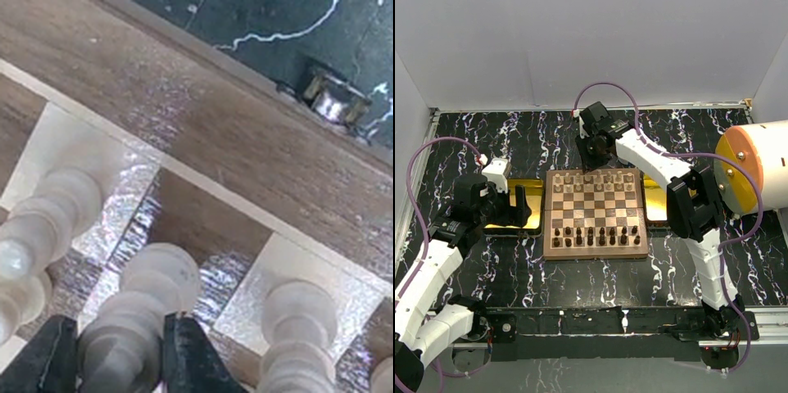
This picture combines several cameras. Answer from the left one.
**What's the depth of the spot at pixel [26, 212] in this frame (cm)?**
17.0 cm.

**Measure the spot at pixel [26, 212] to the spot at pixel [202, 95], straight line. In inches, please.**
1.9 in.

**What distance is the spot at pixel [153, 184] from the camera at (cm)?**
19.1 cm.

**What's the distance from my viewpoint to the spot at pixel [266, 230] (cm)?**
19.0 cm.

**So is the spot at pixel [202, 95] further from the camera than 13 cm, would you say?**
Yes.

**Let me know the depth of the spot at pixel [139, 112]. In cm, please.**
18.6 cm.

